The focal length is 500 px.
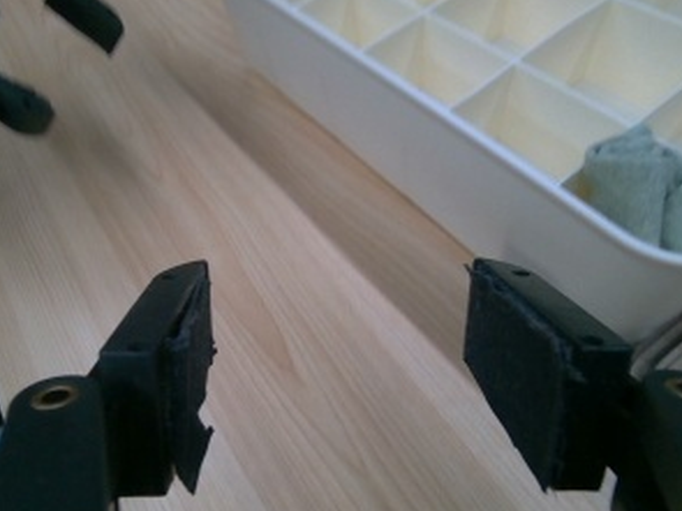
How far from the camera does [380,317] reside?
0.741 feet

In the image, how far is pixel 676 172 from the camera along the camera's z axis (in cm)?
18.5

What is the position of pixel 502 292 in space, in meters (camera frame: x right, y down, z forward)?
(0.028, 0.007, 0.091)

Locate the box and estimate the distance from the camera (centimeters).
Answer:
(454, 167), 19.6 centimeters

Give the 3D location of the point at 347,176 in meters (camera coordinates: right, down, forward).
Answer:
(0.003, -0.042, 0.270)

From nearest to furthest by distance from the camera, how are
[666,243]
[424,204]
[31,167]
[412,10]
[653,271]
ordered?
1. [653,271]
2. [666,243]
3. [424,204]
4. [412,10]
5. [31,167]

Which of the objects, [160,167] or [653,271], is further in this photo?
[160,167]

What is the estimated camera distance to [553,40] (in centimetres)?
24.1

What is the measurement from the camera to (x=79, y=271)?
259 millimetres

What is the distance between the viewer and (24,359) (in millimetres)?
235

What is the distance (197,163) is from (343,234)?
0.339 ft

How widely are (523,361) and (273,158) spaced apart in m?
0.224

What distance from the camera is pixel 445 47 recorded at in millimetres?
263

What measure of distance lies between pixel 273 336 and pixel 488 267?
0.479 feet

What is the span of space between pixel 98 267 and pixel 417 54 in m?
0.205

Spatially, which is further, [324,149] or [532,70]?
[324,149]

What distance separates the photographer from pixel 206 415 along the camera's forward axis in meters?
0.211

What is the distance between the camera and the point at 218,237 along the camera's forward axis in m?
0.260
